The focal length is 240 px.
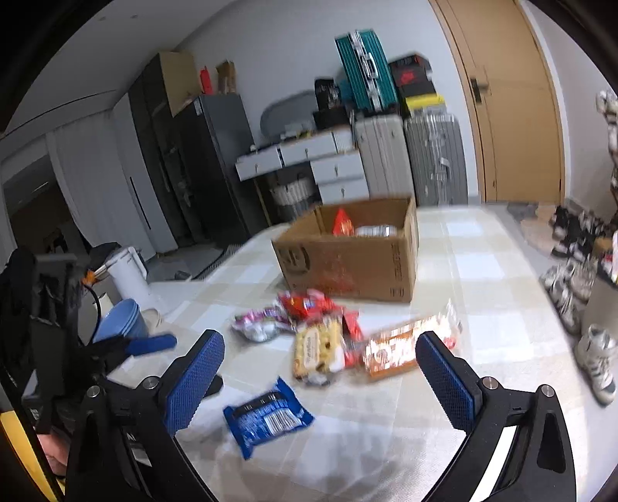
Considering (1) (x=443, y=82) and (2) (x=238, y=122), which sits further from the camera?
(2) (x=238, y=122)

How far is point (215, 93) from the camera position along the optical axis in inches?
63.92

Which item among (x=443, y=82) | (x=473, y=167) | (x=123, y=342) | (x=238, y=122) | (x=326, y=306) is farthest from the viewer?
(x=238, y=122)

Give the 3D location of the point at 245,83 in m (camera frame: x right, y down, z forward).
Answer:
(-0.704, -1.728, 1.649)

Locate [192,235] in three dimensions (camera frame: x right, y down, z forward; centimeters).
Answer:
(-143.8, -36.2, 238.0)

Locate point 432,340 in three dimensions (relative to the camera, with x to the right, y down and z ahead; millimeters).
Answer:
(50, 33, 94)

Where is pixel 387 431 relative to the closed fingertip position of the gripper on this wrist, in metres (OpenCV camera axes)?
(0.057, 0.107, 0.037)

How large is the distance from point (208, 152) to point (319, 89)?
102.2cm

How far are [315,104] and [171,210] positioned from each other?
6.297ft

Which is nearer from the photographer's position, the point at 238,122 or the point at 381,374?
the point at 381,374

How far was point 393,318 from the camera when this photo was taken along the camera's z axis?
287 millimetres

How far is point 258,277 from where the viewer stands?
1.613ft

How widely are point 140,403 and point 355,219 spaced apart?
422mm

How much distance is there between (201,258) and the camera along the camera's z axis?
2.190 metres

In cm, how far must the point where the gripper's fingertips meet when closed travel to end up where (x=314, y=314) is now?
15.7

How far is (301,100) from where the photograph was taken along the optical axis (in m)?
1.591

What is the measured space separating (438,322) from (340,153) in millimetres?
1444

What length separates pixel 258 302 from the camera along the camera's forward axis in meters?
0.408

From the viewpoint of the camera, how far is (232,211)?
188.6 centimetres

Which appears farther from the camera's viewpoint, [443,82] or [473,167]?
[473,167]

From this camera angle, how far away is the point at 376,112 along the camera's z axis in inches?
48.26

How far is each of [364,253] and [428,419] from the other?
0.199 m

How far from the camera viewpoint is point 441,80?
1221mm

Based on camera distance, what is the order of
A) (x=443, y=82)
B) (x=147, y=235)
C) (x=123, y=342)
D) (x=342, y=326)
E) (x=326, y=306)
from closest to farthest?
(x=123, y=342) → (x=342, y=326) → (x=326, y=306) → (x=443, y=82) → (x=147, y=235)

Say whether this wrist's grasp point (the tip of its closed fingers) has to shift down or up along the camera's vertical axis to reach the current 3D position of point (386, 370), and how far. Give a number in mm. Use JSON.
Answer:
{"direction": "down", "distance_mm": 61}

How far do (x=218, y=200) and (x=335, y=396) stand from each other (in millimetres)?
2038

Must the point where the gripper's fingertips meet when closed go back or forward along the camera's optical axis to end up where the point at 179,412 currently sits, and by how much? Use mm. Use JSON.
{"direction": "back", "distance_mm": 70}
